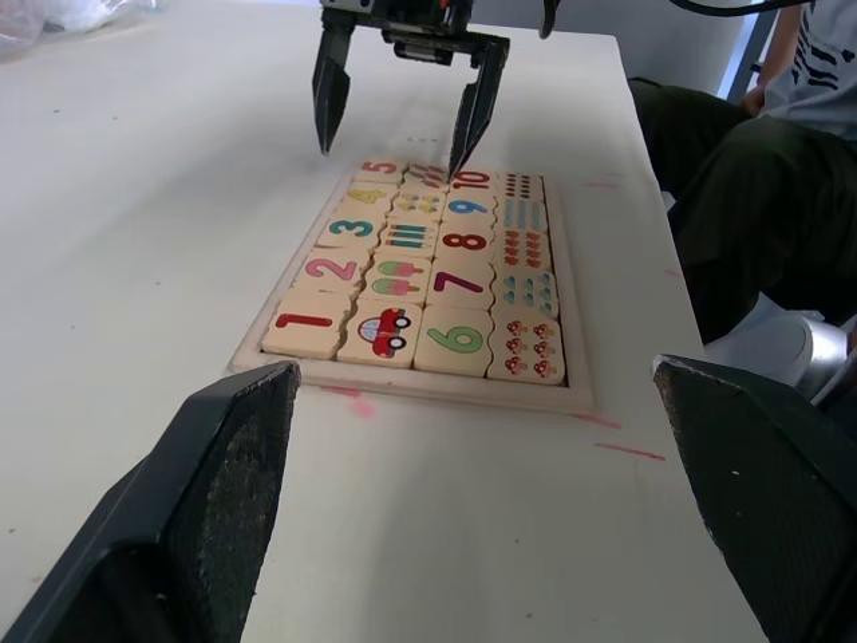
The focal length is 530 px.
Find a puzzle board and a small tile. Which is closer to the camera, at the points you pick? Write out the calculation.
Puzzle board: at (423, 287), depth ≈ 23.2 cm
Small tile: at (453, 334), depth ≈ 20.8 cm
Depths: 20.8 < 23.2
Closer: small tile
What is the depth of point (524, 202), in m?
0.30
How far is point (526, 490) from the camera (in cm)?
15.9
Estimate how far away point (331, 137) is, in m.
0.34
